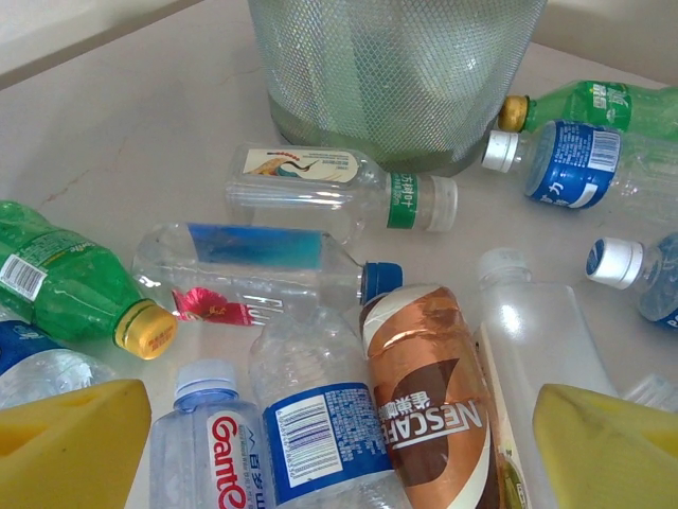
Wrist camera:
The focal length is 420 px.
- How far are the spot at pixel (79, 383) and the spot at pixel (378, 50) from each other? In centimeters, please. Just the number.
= 25.1
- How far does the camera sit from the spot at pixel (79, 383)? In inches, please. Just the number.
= 8.3
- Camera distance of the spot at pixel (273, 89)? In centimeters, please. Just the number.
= 33.7
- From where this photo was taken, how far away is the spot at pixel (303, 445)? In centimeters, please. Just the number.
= 18.2
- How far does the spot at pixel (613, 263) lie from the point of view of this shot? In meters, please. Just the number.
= 0.257
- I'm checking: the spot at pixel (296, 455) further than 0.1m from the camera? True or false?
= true
